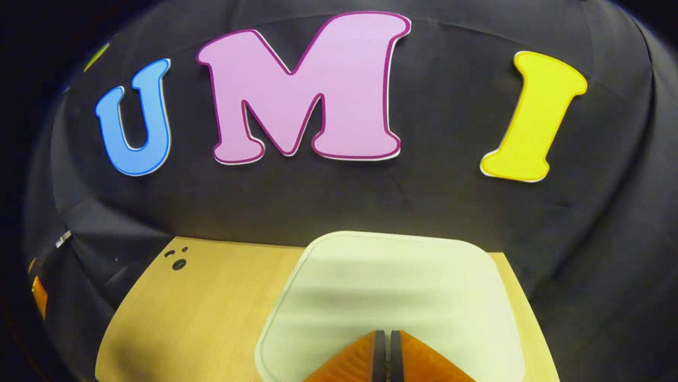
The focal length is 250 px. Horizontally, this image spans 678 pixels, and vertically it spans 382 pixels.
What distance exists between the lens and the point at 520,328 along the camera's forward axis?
332 millimetres

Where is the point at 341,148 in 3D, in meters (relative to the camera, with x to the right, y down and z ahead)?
(0.002, -0.081, 0.407)

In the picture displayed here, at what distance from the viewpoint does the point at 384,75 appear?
0.329 metres

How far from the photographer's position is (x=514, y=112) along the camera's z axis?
0.316 meters

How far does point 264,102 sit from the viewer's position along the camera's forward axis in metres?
0.372

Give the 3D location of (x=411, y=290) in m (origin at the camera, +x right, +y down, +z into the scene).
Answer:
(0.063, 0.099, 0.195)

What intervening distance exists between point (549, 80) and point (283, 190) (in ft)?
1.806

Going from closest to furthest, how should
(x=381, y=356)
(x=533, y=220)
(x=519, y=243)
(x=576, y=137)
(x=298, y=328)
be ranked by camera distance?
(x=381, y=356) → (x=298, y=328) → (x=576, y=137) → (x=533, y=220) → (x=519, y=243)

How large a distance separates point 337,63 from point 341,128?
12.4 cm

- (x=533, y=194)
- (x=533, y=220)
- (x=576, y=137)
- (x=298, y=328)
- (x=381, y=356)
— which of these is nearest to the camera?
(x=381, y=356)

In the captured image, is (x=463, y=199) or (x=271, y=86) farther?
(x=463, y=199)

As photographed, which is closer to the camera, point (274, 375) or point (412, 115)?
point (274, 375)

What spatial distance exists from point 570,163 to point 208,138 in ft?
2.346

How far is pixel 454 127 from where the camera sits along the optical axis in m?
0.359

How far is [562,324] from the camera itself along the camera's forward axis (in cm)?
36.7

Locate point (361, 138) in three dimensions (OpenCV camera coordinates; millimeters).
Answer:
(33, -96, 392)

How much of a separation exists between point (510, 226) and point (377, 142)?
15.17 inches

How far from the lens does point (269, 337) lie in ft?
0.497

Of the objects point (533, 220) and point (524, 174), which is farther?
point (533, 220)

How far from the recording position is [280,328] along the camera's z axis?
16.1 cm

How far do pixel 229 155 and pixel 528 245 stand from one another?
739 millimetres

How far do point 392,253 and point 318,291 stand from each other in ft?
0.291

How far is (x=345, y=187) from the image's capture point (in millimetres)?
467
